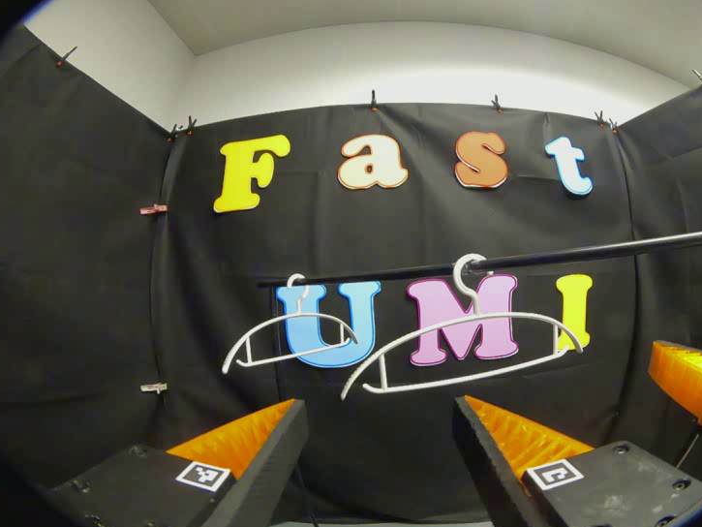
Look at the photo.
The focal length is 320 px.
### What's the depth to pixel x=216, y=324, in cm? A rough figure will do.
96 cm.

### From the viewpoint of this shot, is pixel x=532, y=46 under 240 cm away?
Yep.

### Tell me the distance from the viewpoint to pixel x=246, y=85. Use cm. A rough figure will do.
147 cm.

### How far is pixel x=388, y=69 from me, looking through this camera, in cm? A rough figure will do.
133 cm.

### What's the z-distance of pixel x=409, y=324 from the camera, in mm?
900 mm.

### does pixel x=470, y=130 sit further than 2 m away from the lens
Nope.

